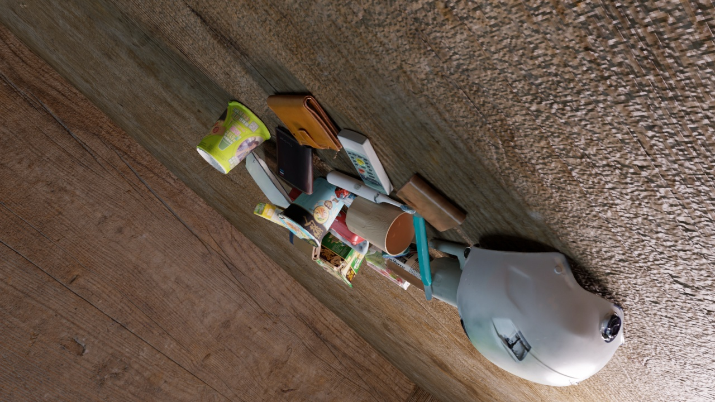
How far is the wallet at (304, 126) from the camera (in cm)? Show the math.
Edges: (289, 94), (336, 151)
Real size parallel to the image plane ≈ 12.2 cm
Size in the image = √((336 - 289)² + (151 - 94)²) = 74 px
Focal length ≈ 510 px
Distance = focal length × real size / size in the image = 510 × 12.2 / 74 = 84.1 cm
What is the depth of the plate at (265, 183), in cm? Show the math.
Edges: (247, 155), (286, 207)
Real size parallel to the image plane ≈ 15.2 cm
Size in the image = √((286 - 247)² + (207 - 155)²) = 65 px
Distance = focal length × real size / size in the image = 510 × 15.2 / 65 = 119.3 cm
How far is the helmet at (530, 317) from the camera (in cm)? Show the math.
Edges: (459, 314), (624, 314)
Real size parallel to the image plane ≈ 24.2 cm
Size in the image = 624 - 459 = 165 px
Distance = focal length × real size / size in the image = 510 × 24.2 / 165 = 74.8 cm
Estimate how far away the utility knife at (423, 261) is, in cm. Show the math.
Edges: (417, 213), (429, 300)
Real size parallel to the image plane ≈ 15.3 cm
Size in the image = √((429 - 417)² + (300 - 213)²) = 88 px
Distance = focal length × real size / size in the image = 510 × 15.3 / 88 = 88.7 cm
